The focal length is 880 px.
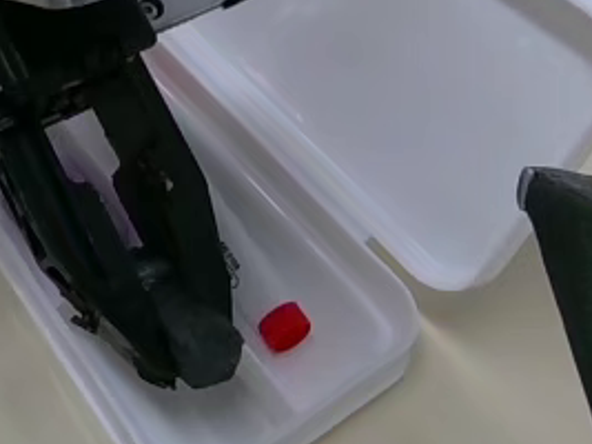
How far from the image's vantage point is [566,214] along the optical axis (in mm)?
101

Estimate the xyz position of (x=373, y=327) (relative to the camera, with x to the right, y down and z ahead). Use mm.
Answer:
(21, 29, 260)

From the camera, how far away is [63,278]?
205mm

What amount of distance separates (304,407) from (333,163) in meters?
0.077

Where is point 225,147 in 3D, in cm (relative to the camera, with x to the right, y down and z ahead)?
(-2.4, -2.4, 28.8)

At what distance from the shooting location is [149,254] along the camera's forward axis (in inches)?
8.56

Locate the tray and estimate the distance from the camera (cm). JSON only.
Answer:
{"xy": [346, 382], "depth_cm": 24.4}

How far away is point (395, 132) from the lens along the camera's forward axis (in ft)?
0.839

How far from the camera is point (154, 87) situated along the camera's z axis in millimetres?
209

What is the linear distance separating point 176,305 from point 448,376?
8.7cm

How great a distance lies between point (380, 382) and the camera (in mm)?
251

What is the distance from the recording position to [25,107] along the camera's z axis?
0.193 metres

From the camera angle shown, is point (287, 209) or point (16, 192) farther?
point (287, 209)

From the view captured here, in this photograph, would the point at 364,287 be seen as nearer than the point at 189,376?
No

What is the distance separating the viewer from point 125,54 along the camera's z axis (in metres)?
0.200

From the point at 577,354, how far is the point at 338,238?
0.557ft

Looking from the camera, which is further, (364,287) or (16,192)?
(364,287)
